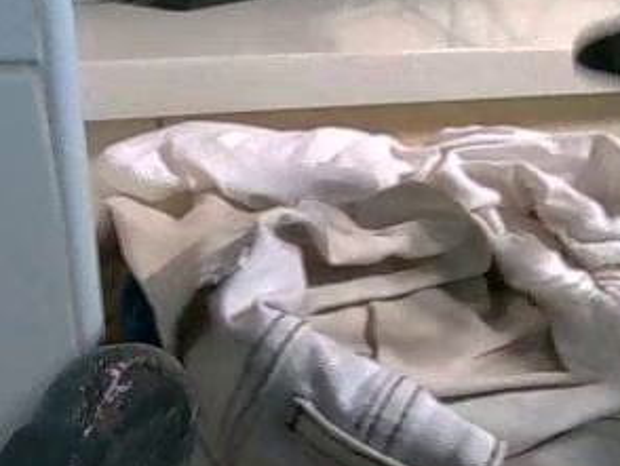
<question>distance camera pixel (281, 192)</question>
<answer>415mm</answer>
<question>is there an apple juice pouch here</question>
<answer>No</answer>
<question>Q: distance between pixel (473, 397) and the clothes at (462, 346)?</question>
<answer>32mm</answer>
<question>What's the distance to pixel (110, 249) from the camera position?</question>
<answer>385mm</answer>
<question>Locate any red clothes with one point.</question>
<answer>No red clothes in this image</answer>
